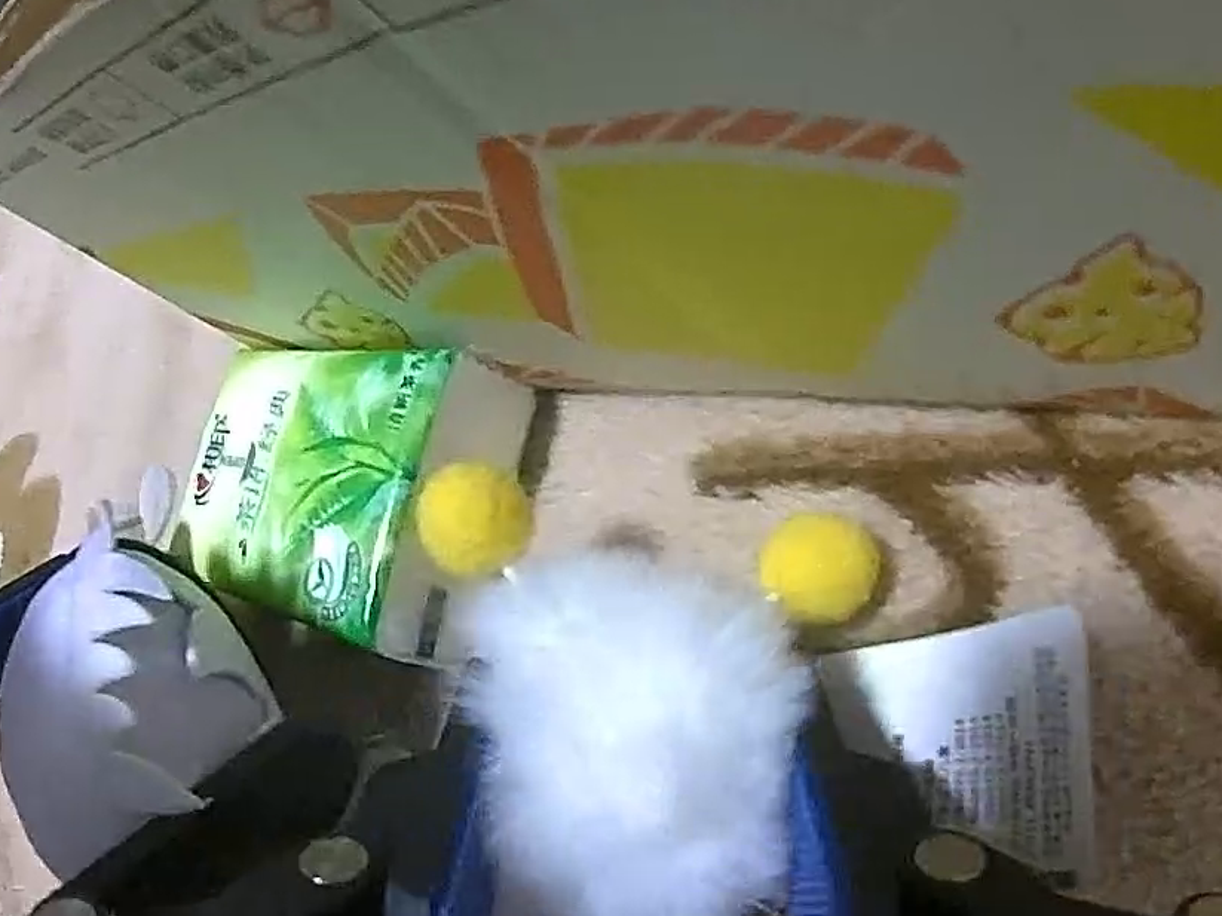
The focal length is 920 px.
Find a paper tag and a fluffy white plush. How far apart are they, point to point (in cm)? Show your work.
Paper tag: pixel (985, 710), depth ≈ 11.1 cm
Fluffy white plush: pixel (639, 697), depth ≈ 10.2 cm
Gap across the image ≈ 4.6 cm
Depth gap = 11.1 − 10.2 = 0.9 cm
Distance = √(gap across the image² + depth gap²) = √(4.6² + 0.9²) = 4.7 cm
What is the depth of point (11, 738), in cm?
11.5
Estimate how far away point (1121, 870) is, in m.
0.095
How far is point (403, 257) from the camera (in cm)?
12.6
